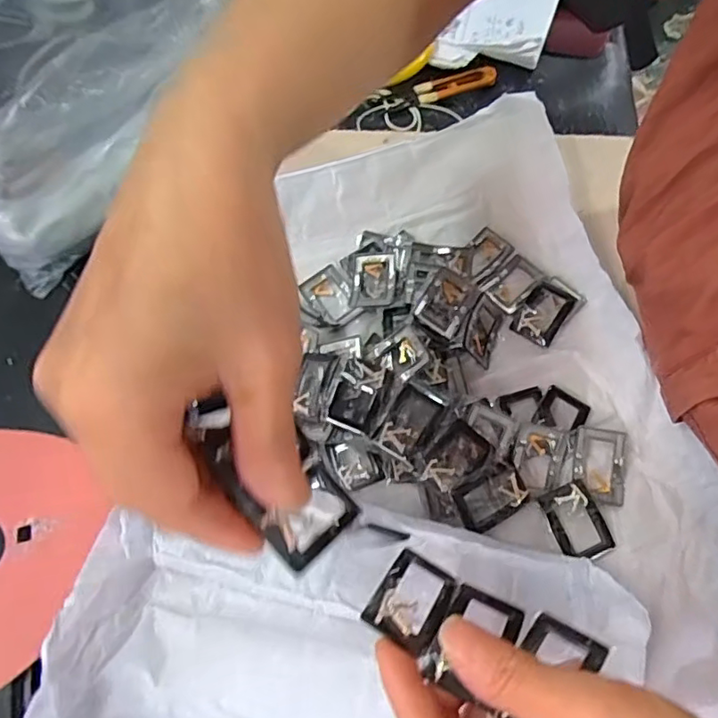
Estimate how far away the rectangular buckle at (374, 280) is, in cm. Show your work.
Edges: (374, 253), (374, 308)
Actual span: about 3.6 cm
Span in pixels = 308 - 253 = 55 px
Focal length: about 560 px
Depth = focal length * actual span / span in pixels = 560 * 3.6 / 55 = 36.7 cm
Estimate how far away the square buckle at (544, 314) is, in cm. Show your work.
Edges: (563, 286), (524, 338)
Actual span: about 4.2 cm
Span in pixels = sqrt((563 - 524)^2 + (338 - 286)^2) = 65 px
Depth = focal length * actual span / span in pixels = 560 * 4.2 / 65 = 36.2 cm
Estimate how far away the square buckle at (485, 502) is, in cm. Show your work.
Edges: (459, 517), (520, 477)
Actual span: about 4.0 cm
Span in pixels = sqrt((520 - 459)^2 + (517 - 477)^2) = 73 px
Depth = focal length * actual span / span in pixels = 560 * 4.0 / 73 = 30.7 cm
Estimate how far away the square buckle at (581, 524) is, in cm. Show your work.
Edges: (559, 487), (594, 559)
Actual span: about 4.4 cm
Span in pixels = sqrt((594 - 559)^2 + (559 - 487)^2) = 80 px
Depth = focal length * actual span / span in pixels = 560 * 4.4 / 80 = 30.8 cm
